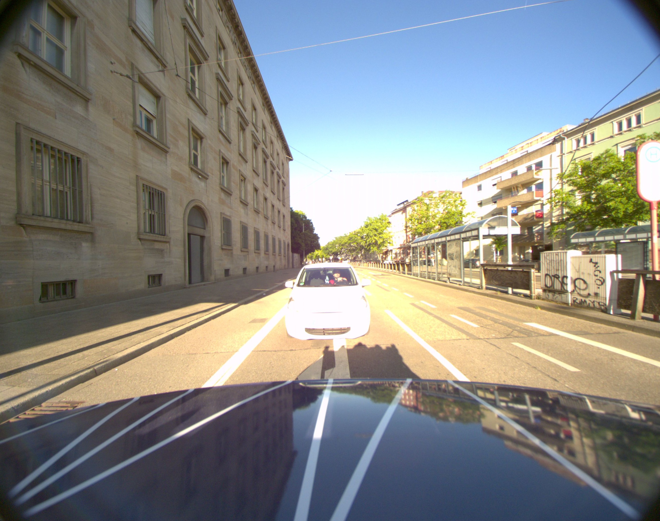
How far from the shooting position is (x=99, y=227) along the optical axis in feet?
24.4

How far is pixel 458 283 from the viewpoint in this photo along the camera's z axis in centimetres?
1313

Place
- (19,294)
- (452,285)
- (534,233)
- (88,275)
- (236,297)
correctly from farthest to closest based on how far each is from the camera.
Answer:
1. (534,233)
2. (452,285)
3. (236,297)
4. (88,275)
5. (19,294)

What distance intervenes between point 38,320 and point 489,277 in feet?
45.9

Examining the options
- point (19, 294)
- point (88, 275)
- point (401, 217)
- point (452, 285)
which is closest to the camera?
point (19, 294)

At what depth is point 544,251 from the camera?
114 ft

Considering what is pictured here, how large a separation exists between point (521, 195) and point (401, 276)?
25.7 metres

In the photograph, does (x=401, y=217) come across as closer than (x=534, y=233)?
No

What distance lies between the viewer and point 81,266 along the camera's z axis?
6865mm

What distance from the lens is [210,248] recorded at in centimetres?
1411

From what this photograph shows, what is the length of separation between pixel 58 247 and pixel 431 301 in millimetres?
11560

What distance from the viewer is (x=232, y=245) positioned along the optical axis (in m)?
17.1

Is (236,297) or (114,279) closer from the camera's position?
(114,279)

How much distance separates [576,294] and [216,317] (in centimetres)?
971

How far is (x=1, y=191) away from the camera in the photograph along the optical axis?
525 centimetres

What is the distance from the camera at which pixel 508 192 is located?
34.6 meters

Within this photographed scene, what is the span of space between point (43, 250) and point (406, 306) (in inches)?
408

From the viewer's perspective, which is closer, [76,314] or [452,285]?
[76,314]

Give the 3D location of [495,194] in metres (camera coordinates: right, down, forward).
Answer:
(26.00, -10.84, 36.77)

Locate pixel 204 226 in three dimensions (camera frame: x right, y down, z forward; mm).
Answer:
(-7643, -2211, 13915)

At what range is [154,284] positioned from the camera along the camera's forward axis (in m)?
9.94

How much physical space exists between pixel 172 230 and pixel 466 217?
45.6 meters

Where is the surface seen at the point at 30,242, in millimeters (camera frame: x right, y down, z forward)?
(-7438, -521, 5731)
